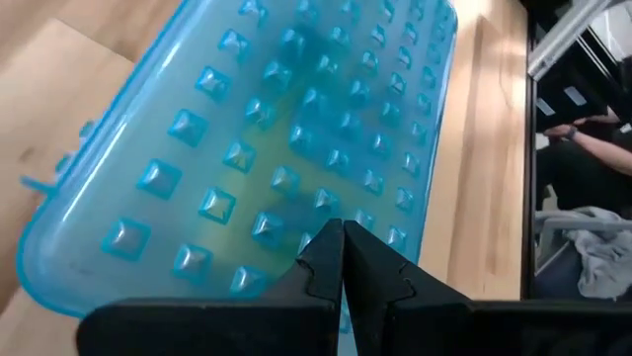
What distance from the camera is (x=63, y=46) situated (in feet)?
0.46

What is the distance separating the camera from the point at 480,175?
282 millimetres

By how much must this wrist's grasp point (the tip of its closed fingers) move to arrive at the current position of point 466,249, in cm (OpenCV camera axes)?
(10.7, 3.5, 14.3)

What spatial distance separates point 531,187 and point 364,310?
1.060 feet

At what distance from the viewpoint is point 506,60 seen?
14.00 inches

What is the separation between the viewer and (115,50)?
0.15 metres

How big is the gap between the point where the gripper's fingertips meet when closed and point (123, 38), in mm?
142

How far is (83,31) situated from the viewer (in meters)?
0.14

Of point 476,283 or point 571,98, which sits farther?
point 571,98

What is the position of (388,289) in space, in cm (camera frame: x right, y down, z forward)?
(1.4, 2.1, 6.3)

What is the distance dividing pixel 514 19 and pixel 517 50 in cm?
4.9

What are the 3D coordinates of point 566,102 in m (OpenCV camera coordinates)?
(0.403, -0.128, 0.514)

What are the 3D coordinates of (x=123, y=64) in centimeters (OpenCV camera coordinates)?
(-9.2, -5.5, 15.0)

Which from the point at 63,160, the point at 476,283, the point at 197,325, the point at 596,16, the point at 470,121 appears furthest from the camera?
the point at 596,16

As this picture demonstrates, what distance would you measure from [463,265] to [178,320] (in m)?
0.25

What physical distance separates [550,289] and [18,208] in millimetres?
1163

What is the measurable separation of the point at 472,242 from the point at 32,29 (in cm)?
29.8

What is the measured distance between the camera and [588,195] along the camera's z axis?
1243 millimetres

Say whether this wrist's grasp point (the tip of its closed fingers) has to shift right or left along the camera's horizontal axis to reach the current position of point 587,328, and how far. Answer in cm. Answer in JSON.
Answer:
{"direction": "right", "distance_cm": 2.1}

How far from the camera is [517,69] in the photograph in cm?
36.6

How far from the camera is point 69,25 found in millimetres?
142

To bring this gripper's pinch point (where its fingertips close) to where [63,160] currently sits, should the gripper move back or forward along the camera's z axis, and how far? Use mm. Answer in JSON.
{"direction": "forward", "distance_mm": 20}

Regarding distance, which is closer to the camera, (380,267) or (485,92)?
(380,267)

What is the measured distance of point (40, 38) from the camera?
13.5cm

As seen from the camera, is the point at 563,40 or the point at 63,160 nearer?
the point at 63,160

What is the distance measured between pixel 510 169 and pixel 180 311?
13.53 inches

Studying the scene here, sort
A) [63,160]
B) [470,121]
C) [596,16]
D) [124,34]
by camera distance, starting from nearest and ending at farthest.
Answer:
1. [63,160]
2. [124,34]
3. [470,121]
4. [596,16]
